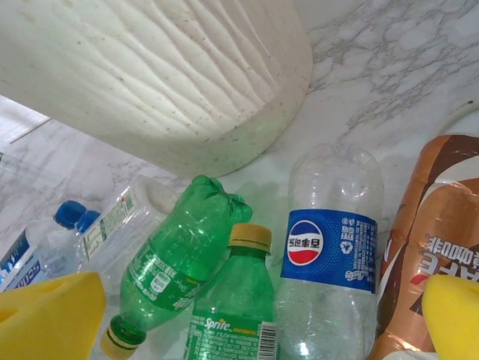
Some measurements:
Question: Suppose a check flags an error unless the Sprite bottle located at (x=180, y=256) sits left of the gripper from the camera's view. Would the check pass?
Answer: yes

Question: A pointer held at the Sprite bottle located at (x=180, y=256) should indicate the Pepsi bottle located at (x=324, y=299). Which way in the image does it aim horizontally, right or left?
Answer: right

